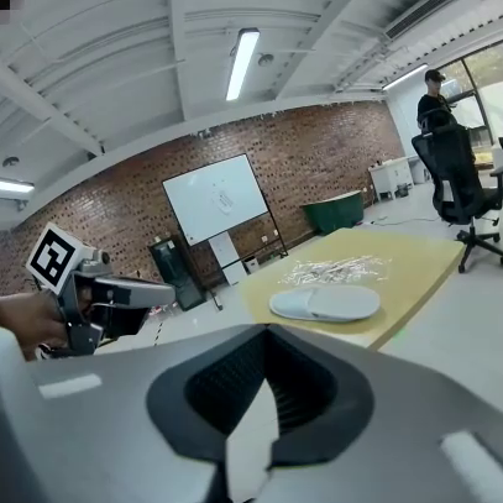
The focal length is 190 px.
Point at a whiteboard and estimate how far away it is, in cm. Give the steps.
Position in the image: (213, 198)
Endpoints: (176, 214), (256, 180)
Size in the image = √((256 - 176)² + (214 - 180)²) = 87 px
Actual size ≈ 115.4 cm
Depth = focal length · actual size / size in the image = 190 · 115.4 / 87 = 252.0 cm
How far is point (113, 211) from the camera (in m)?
2.397
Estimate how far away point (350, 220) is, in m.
3.107
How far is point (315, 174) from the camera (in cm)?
346.4
